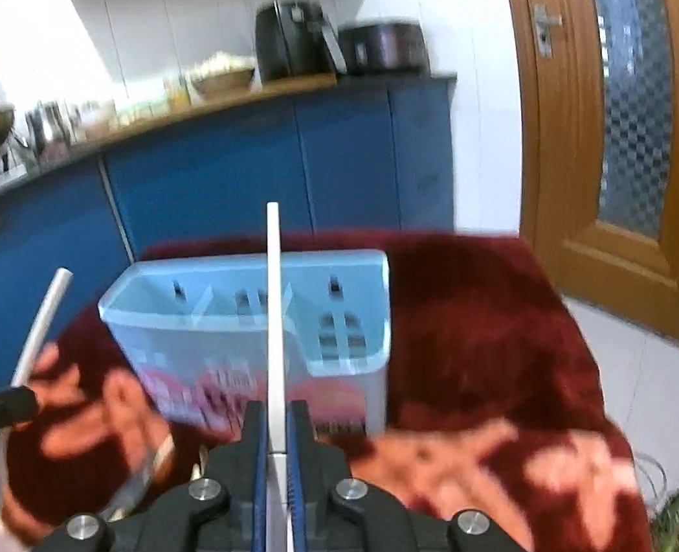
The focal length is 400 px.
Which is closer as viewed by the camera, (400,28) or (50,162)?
(50,162)

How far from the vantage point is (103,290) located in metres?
0.67

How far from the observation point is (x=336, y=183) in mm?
1060

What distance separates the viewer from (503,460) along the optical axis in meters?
0.22

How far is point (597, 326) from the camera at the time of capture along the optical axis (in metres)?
1.21

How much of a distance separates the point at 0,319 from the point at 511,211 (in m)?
1.60

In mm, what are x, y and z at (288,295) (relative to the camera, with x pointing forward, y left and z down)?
(269, 35, 13)

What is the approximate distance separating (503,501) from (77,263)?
738 millimetres

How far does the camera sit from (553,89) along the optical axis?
1.09m

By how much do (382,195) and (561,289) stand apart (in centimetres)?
80.0

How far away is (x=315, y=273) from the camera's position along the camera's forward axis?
0.26 meters

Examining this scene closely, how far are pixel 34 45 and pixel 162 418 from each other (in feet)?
3.81

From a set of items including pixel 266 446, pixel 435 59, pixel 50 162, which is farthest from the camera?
pixel 435 59

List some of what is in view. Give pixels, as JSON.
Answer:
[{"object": "white plastic knife", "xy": [274, 329]}]

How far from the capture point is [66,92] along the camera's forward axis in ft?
2.84

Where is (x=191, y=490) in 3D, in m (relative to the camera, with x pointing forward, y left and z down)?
(0.070, 0.030, 0.045)

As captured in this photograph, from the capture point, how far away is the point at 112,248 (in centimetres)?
66.6

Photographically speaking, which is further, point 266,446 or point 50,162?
point 50,162
